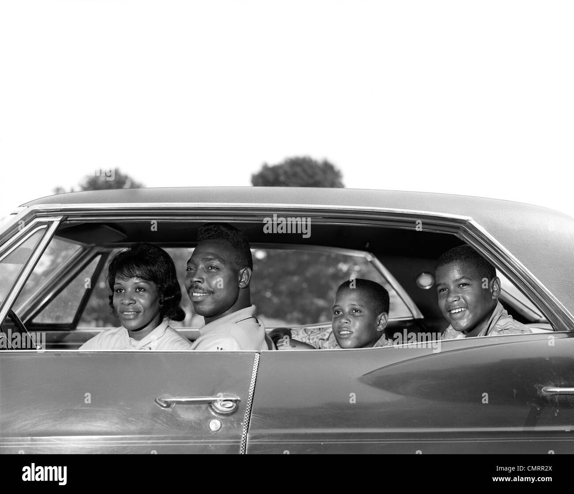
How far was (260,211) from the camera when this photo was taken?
225 cm

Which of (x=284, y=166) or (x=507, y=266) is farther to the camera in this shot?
(x=284, y=166)

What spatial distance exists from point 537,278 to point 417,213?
0.51m

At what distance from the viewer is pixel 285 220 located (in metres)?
2.37

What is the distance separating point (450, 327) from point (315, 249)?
1.09 meters

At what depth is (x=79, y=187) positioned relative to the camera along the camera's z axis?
14352 mm

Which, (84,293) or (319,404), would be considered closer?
(319,404)

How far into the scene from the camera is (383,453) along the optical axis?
6.51 ft

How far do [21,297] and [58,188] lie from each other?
9351mm

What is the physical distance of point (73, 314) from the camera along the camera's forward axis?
4.06 meters

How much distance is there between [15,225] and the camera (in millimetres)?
2248

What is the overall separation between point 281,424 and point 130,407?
537 mm

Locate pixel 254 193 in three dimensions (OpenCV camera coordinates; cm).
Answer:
(-13, -22, 237)

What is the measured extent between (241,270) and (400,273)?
5.51ft

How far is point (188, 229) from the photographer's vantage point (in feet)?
11.3

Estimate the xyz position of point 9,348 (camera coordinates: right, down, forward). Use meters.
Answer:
(-1.21, 0.44, 2.50)

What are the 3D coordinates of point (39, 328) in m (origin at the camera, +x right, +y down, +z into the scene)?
(-1.69, 0.56, 3.90)

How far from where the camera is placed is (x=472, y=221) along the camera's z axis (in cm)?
224

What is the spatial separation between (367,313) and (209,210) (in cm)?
116

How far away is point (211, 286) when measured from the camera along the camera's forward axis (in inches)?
110

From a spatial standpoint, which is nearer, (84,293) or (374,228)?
(374,228)

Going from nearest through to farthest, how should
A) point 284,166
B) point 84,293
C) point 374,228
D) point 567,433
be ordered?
1. point 567,433
2. point 374,228
3. point 84,293
4. point 284,166

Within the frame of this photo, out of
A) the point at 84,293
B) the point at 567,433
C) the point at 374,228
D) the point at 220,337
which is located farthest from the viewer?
the point at 84,293
